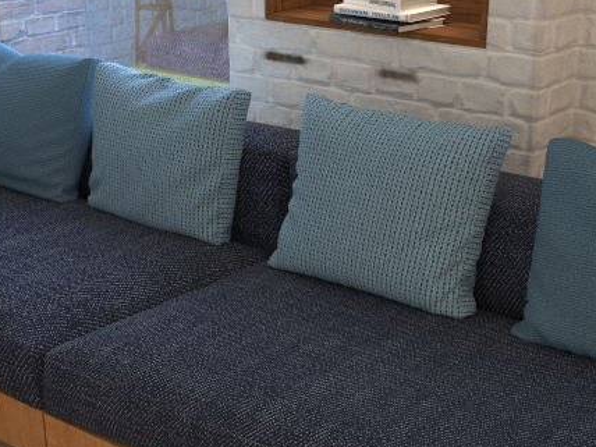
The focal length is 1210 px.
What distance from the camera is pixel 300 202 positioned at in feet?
9.11

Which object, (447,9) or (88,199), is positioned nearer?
(447,9)

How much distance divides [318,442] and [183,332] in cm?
51

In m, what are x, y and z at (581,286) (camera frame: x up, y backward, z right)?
(-0.12, -2.33, 0.54)

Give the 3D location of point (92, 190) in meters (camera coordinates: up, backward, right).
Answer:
(0.09, -3.34, -0.56)

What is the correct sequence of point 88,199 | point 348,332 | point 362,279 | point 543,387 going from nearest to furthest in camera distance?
point 543,387 < point 348,332 < point 362,279 < point 88,199

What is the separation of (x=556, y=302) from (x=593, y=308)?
84mm

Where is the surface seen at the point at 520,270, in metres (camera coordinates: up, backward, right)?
(-0.10, -2.59, 0.47)

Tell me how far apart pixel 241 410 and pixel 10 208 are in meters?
1.36

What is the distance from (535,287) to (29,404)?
109cm

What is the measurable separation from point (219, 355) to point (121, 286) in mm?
483

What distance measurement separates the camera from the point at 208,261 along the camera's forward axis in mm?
2961

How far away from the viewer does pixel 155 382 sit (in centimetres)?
234

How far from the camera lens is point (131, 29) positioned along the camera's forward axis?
4.05 m

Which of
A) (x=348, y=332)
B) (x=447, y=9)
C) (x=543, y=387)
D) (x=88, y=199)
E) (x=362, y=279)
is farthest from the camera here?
(x=88, y=199)

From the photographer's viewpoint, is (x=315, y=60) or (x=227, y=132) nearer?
(x=227, y=132)

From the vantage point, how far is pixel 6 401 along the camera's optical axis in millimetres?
2650

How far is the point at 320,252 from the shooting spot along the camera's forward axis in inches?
107

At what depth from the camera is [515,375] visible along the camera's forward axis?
89.7 inches

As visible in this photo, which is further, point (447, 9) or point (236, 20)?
point (236, 20)

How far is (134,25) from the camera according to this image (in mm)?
4036

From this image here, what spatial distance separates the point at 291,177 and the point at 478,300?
0.59 m

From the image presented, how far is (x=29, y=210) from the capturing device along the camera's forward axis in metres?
3.29
